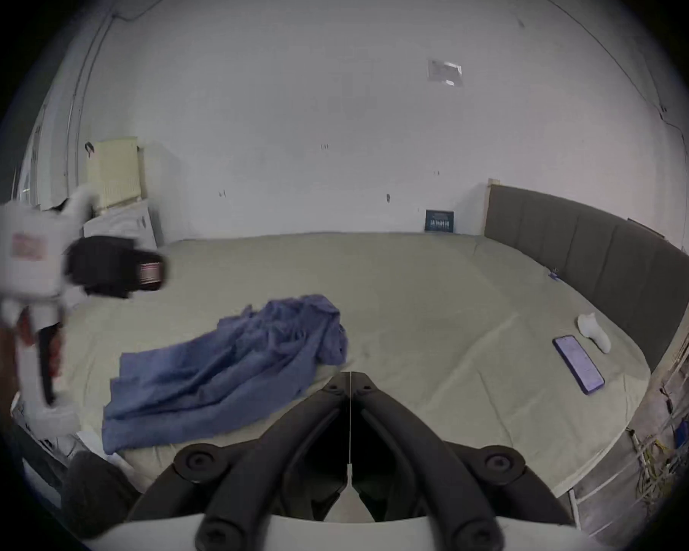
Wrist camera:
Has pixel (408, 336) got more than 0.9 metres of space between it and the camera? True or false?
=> false
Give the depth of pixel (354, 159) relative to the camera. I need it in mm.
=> Close to 1032 millimetres.
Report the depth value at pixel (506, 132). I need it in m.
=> It's about 0.865 metres away.
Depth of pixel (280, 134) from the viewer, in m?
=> 0.981 metres from the camera.
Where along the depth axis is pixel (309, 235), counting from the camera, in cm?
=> About 112.2 centimetres.
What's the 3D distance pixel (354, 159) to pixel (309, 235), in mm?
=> 472 millimetres
